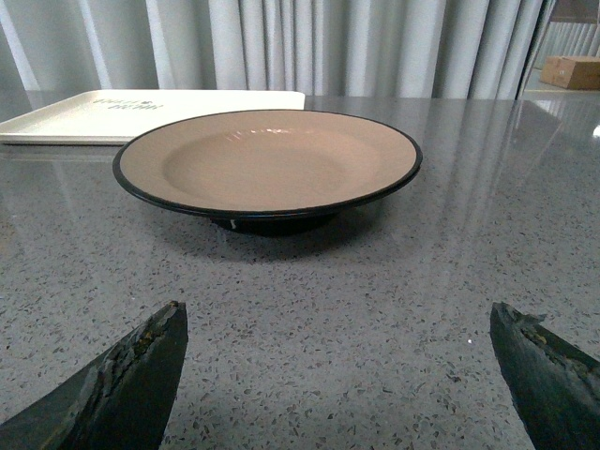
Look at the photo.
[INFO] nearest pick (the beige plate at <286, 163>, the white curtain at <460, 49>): The beige plate.
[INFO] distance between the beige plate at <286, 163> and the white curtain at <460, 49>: 508 mm.
